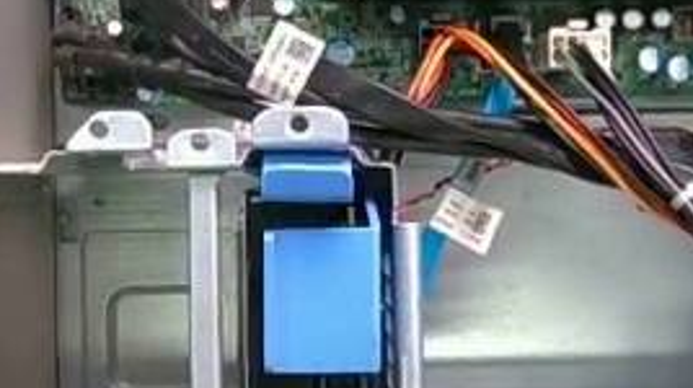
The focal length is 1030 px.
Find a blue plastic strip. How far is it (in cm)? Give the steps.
Pixel: (288, 177)
Edges: (259, 178), (352, 178)
Span in the image = 352 - 259 = 93 px
True span ≈ 1.6 cm
Depth = focal length × true span / span in the image = 1030 × 1.6 / 93 = 17.7 cm
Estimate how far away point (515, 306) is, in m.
0.344
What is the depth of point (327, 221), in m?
0.188
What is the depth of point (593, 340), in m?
0.345
